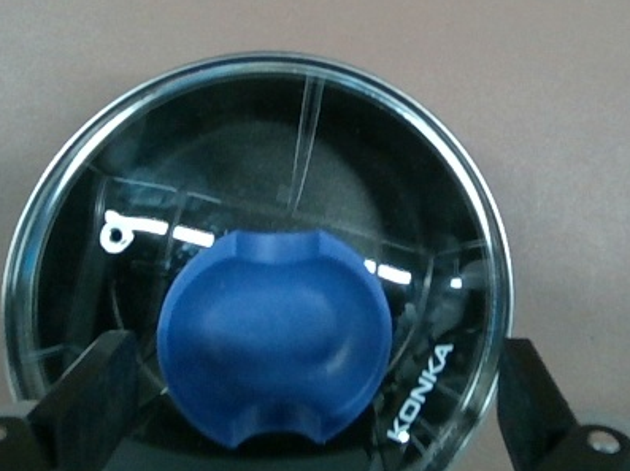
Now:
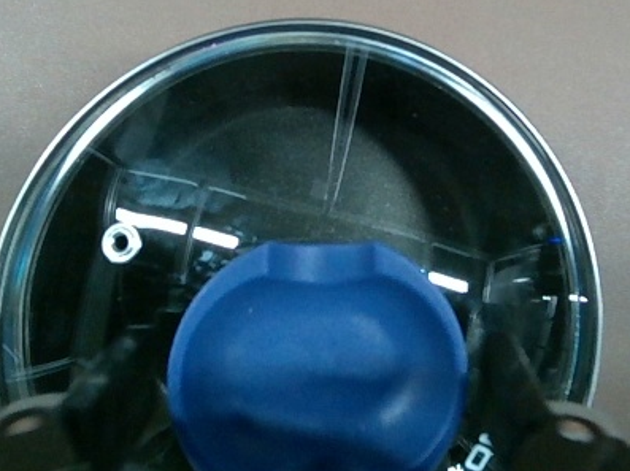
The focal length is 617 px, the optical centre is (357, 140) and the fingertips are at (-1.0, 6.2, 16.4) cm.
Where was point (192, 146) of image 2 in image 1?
[173, 156]
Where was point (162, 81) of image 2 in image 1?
[149, 103]
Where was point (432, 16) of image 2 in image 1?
[383, 42]
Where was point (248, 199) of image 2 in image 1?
[222, 202]
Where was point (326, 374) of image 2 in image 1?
[282, 335]
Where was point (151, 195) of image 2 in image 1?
[140, 196]
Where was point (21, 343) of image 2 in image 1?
[31, 327]
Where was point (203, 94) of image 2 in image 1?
[183, 112]
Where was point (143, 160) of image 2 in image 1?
[132, 168]
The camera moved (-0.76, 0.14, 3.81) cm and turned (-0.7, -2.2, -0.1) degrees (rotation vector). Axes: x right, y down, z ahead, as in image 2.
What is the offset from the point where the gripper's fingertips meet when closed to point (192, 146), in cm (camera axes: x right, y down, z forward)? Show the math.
Same point in image 1: (173, 156)
Lens distortion: small
Without the rotation = (173, 156) rotated by (0.7, 2.2, 0.1) degrees = (199, 148)
Parallax in x = 199 - 192 = 7 px, too small to triangulate
Estimated depth ≈ 24.2 cm
Right of the camera = (x - centre x) · depth / focal length = (192 - 357) · 24.2 / 617 = -6.5 cm
Down from the camera = (y - centre y) · depth / focal length = (146 - 140) · 24.2 / 617 = 0.2 cm
Offset = (right, down, depth) - fingertips = (-6.5, 0.2, 24.2) - (-1.0, 6.2, 16.4) = (-5.5, -6.0, 7.8) cm
Would the fingertips close on that exact spot? no
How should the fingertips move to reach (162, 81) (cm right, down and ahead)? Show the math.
Same point in image 1: (149, 103)
Lens distortion: small
Without the rotation = (149, 103) rotated by (0.7, 2.2, 0.1) degrees = (175, 96)
Parallax in y = 96 - 81 = 15 px
Pixels from centre = 96 - 140 = -44 px
Depth = (focal length · move down - pixels from centre · move ahead) / parallax = (617 · 0.14 - (-44) · 3.81) / 15 = (86.38 - (-167.64)) / 15 = 254.02 / 15 = 16.9 cm
Right of the camera = (x - centre x) · depth / focal length = (162 - 357) · 16.9 / 617 = -5.3 cm
Down from the camera = (y - centre y) · depth / focal length = (81 - 140) · 16.9 / 617 = -1.6 cm
Offset = (right, down, depth) - fingertips = (-5.3, -1.6, 16.9) - (-1.0, 6.2, 16.4) = (-4.3, -7.8, 0.5) cm
Would the fingertips close on that exact spot? no
